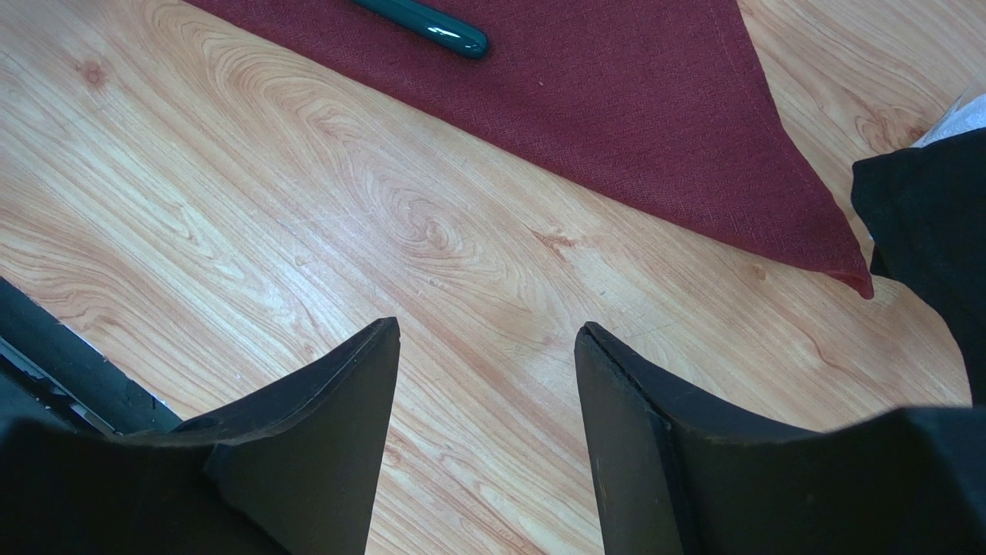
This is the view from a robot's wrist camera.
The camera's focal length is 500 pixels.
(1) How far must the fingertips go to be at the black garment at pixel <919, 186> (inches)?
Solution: 5.2 inches
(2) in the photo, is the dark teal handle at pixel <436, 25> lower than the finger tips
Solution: no
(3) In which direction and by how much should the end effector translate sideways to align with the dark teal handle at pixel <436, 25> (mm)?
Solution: 25 millimeters to the left
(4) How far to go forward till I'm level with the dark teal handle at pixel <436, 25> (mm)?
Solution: 175 millimeters
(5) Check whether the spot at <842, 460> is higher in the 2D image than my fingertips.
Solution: no
